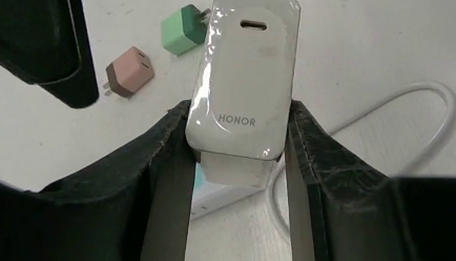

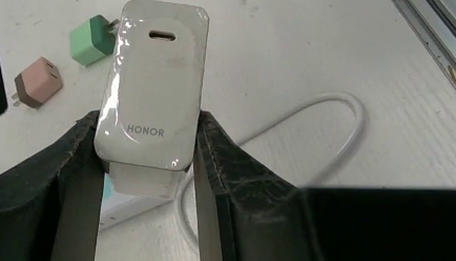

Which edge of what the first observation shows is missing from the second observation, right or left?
Left.
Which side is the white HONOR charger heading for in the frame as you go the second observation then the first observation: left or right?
Right.
